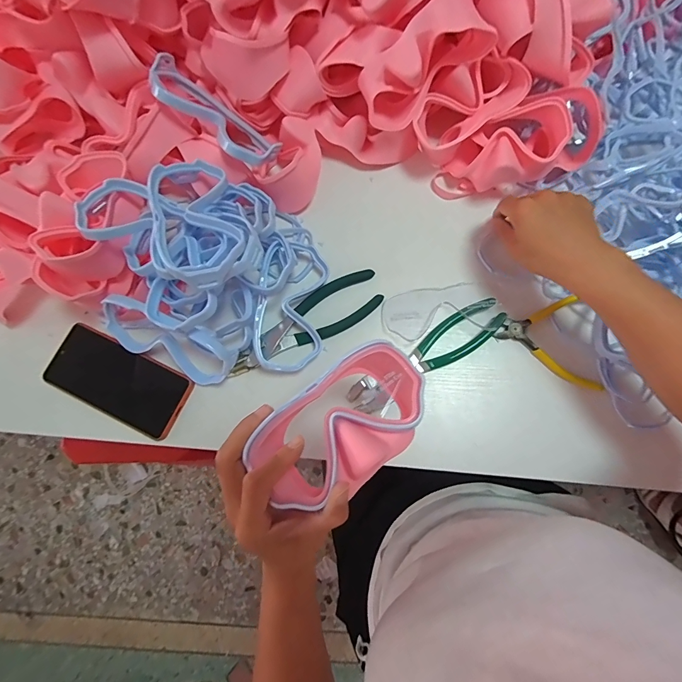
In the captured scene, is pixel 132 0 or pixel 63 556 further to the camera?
pixel 63 556

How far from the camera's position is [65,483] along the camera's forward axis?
46.39 inches

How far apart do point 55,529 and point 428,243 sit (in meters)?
1.391

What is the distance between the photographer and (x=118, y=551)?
1.151 meters

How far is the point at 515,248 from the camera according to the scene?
37.7cm

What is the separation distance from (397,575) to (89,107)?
62.8 cm

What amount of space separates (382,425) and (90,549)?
4.334ft

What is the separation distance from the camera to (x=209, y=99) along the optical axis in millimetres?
444

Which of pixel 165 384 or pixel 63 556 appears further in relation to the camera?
pixel 63 556

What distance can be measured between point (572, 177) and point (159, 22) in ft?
1.684

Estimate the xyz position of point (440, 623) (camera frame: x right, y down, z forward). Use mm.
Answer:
(68, 192, 254)

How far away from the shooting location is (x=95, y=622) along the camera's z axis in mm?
1123

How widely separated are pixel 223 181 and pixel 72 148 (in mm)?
229

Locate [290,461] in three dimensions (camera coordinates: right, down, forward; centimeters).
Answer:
(-3.5, 8.5, 26.4)

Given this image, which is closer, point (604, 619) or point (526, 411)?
point (604, 619)

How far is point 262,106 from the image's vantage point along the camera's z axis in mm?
483

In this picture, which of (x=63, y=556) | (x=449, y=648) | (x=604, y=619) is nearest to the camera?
(x=604, y=619)

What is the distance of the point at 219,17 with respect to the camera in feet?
1.265

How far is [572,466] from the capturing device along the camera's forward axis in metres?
0.408

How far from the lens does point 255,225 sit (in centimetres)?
39.5

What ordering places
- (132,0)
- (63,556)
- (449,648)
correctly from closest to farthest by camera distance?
(449,648) < (132,0) < (63,556)

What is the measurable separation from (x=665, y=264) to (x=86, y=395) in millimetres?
677

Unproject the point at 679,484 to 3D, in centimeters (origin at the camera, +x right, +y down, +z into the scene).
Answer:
(35.4, 15.0, 38.9)
